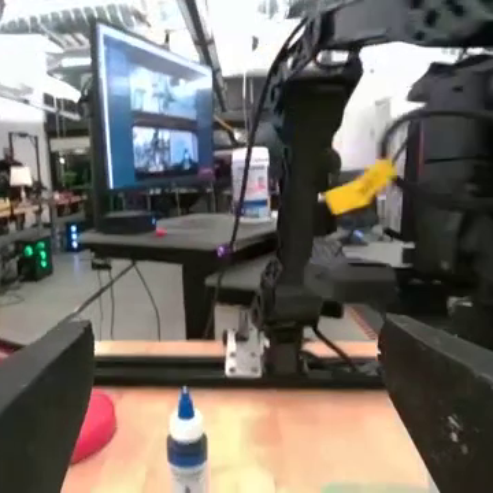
Q: For a student exercise: find the displacement, in the gripper frame, from the fingertips to the blue-tipped bottle at [188, 441]. Answer in cm. Roughly is fine. Use signs: + is left and up and forward.
A: (+1, -22, +20)
